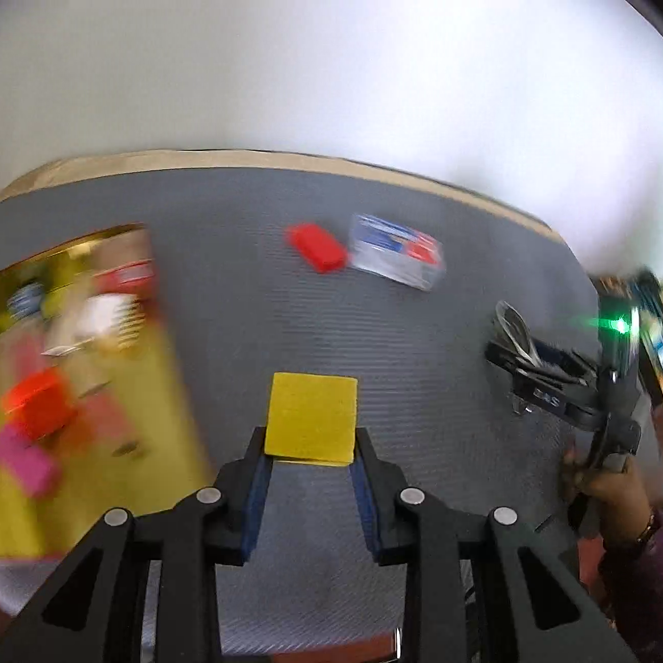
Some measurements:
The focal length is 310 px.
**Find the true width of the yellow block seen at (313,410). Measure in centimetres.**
3 centimetres

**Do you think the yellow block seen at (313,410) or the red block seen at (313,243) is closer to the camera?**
the yellow block

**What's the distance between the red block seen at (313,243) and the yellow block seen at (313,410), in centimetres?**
23 centimetres

